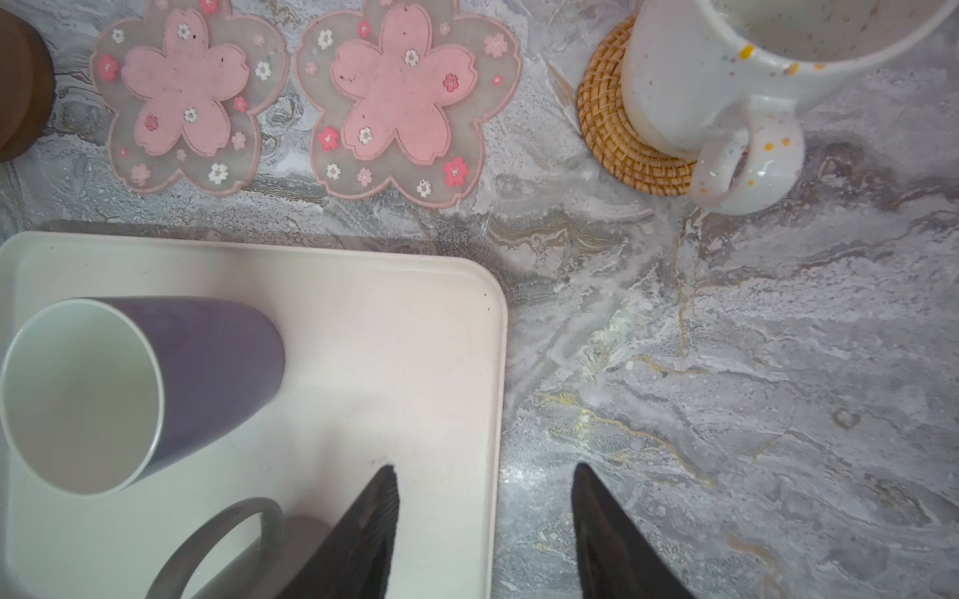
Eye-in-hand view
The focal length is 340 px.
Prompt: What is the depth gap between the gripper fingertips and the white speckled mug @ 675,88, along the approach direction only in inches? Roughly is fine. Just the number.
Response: 4

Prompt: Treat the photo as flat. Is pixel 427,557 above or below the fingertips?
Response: below

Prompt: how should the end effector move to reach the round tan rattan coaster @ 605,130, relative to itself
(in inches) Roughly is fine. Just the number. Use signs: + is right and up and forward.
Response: [3, 3, 6]

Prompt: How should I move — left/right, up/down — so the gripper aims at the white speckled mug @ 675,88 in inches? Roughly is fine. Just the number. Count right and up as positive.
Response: [3, 4]

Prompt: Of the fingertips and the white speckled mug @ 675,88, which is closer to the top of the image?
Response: the white speckled mug @ 675,88

